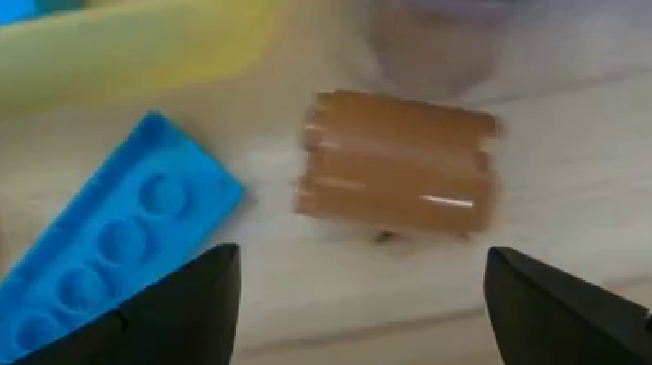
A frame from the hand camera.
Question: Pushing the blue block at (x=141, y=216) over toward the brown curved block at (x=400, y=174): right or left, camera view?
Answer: right

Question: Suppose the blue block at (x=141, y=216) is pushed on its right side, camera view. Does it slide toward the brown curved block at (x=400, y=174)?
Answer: no

